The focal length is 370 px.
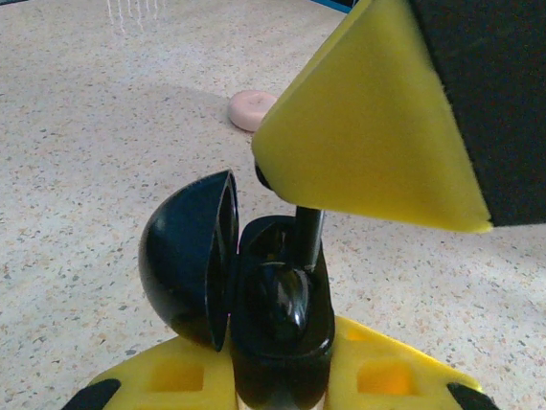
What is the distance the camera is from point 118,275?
0.219m

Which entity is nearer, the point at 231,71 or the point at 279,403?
the point at 279,403

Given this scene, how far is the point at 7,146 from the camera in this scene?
0.282 m

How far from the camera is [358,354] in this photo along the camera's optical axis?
68 mm

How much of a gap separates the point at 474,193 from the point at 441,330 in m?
0.202

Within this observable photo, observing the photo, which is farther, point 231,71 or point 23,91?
point 231,71

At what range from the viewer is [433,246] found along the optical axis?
26.8cm

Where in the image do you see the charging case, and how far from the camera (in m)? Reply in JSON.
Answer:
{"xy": [282, 349], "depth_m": 0.063}

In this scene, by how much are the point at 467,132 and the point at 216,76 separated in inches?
15.20

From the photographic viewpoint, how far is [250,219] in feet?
0.864

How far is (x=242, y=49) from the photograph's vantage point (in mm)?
455

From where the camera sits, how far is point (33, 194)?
252mm

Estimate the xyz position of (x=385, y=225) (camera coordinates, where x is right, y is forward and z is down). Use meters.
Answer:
(0.084, 0.277, 0.015)

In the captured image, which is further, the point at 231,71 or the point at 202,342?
the point at 231,71

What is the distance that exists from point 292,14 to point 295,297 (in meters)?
0.586

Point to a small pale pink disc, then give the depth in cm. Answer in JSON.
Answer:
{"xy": [251, 109], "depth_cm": 32.7}

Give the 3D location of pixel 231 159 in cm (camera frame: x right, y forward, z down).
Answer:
(-3.4, 30.7, -3.7)

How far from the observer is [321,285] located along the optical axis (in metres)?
0.078
